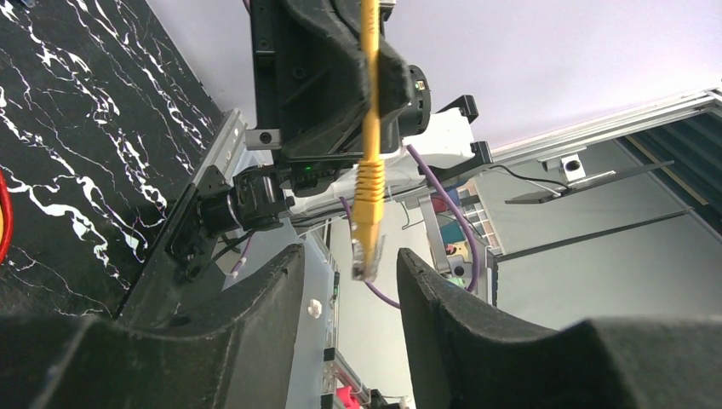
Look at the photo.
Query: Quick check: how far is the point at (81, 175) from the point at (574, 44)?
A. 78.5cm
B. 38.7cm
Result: A. 78.5cm
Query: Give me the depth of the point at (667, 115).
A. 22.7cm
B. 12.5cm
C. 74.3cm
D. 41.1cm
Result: C. 74.3cm
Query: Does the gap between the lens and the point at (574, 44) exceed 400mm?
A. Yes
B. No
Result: A. Yes
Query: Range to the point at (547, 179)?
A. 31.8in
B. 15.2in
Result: A. 31.8in
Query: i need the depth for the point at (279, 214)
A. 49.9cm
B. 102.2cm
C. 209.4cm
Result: A. 49.9cm
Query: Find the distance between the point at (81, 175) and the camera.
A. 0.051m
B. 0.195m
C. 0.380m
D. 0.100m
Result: C. 0.380m
